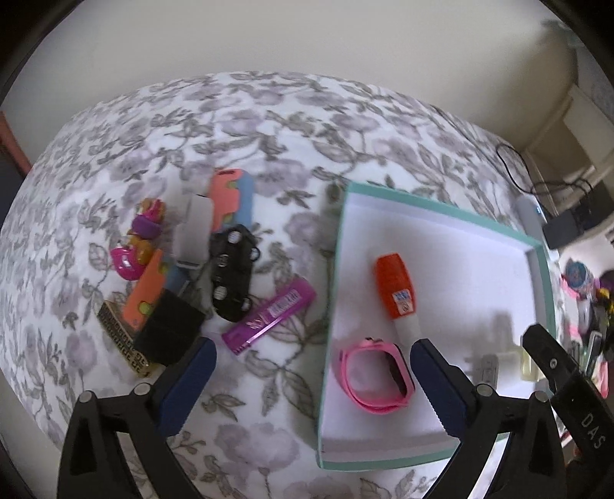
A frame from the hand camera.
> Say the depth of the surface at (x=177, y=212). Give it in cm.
20.8
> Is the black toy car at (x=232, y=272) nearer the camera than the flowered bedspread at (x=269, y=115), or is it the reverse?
black toy car
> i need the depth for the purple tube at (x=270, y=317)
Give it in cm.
17.1
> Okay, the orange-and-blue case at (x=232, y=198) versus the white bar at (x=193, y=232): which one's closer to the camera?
white bar
